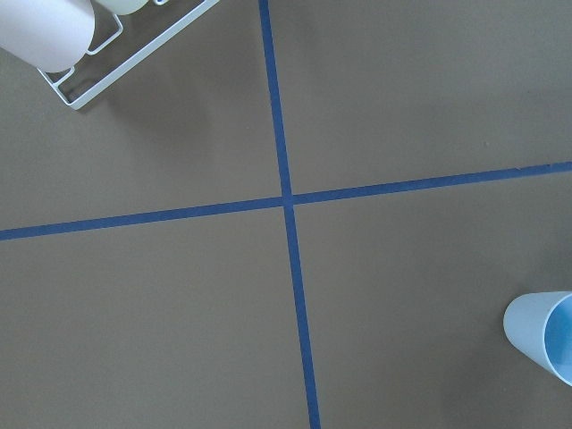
**Question:** Is pixel (552, 305) in front of pixel (481, 217), as seen from the camera? Reply YES or NO.
**Answer:** YES

**Question:** Can you tell how far pixel (399, 400) is from the camera (cm)? Leave out the unit.
**Answer:** 40.5

**Question:** Depth estimate for pixel (287, 354), please. [cm] Leave out the unit.
**Answer:** 40.8

**Question:** What's the range from the camera to pixel (149, 273) (cm)? Leave out the unit.
**Answer:** 41.5

**Question:** What depth does the camera see pixel (431, 391) at (cm)? Leave out the unit.
**Answer:** 40.5

